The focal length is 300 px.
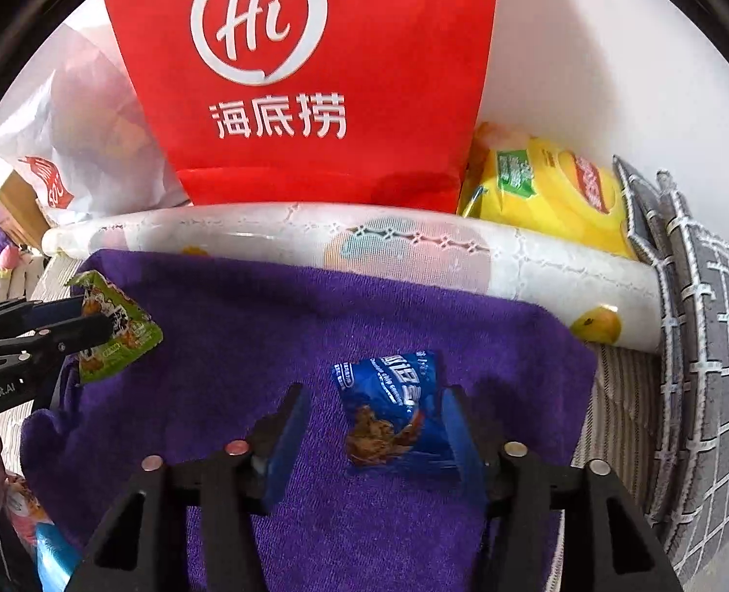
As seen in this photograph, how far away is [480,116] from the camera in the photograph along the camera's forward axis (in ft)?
0.67

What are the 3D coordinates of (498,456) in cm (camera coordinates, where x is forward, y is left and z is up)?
(6.7, -3.6, -4.3)

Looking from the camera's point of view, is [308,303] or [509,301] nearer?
[509,301]

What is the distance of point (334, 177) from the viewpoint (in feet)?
0.56

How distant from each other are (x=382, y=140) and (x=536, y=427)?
0.16 meters

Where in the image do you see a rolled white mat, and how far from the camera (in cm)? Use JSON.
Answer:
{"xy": [371, 242], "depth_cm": 14.6}

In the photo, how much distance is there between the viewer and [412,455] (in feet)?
0.38

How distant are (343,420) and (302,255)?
0.08 m

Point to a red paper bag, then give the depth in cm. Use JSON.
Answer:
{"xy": [311, 91], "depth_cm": 12.5}

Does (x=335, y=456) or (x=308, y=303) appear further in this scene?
(x=308, y=303)

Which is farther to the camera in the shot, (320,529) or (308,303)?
(308,303)

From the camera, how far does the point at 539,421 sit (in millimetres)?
108

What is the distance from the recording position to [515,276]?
13.6 cm

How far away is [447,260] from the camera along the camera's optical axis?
14.1 centimetres

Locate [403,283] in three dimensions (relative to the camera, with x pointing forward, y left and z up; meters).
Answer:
(0.141, -0.018, 0.006)

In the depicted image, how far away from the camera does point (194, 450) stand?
12.7 centimetres

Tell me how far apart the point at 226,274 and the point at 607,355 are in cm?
24.6

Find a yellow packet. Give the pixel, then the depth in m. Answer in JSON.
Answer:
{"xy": [546, 193], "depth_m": 0.163}

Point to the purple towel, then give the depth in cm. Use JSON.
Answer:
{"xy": [233, 344], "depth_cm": 15.8}

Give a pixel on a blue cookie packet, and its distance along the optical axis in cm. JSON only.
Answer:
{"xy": [395, 412], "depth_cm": 12.4}

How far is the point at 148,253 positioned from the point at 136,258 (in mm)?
14

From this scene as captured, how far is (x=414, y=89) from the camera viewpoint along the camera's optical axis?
0.369ft

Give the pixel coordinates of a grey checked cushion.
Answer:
(701,353)
